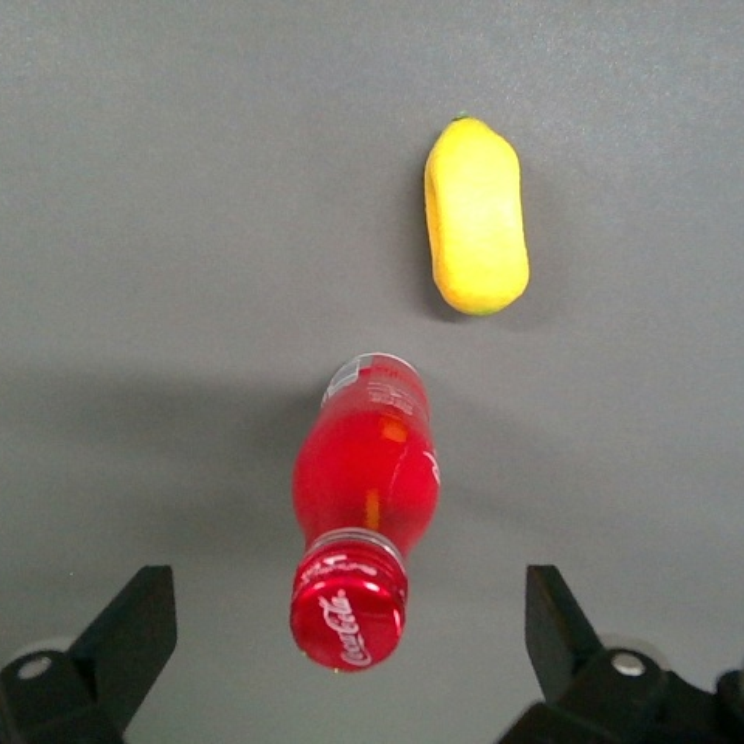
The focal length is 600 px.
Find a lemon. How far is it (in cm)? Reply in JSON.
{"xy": [476, 216], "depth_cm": 25.2}
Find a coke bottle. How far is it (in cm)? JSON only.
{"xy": [360, 481], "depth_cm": 17.7}
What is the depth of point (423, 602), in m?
0.344
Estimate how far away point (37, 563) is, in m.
0.339
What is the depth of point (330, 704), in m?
0.360
